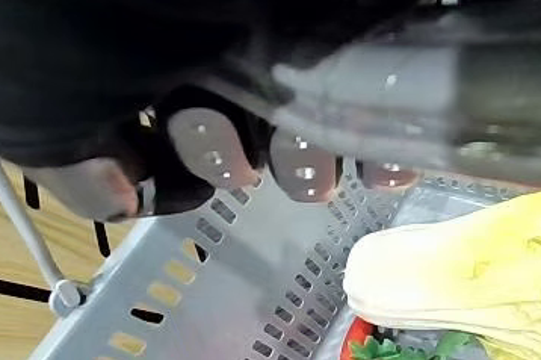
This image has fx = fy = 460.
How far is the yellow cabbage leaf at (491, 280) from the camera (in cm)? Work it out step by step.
Physical size ≈ 8.8 cm
Endpoints: (491, 206), (491, 359)
Size in pixels = 359 − 206 = 153 px
Distance = focal length × physical size / size in pixels = 460 × 8.8 / 153 = 26.5 cm
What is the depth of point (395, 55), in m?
0.06
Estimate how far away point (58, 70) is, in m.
0.06
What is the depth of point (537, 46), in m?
0.05
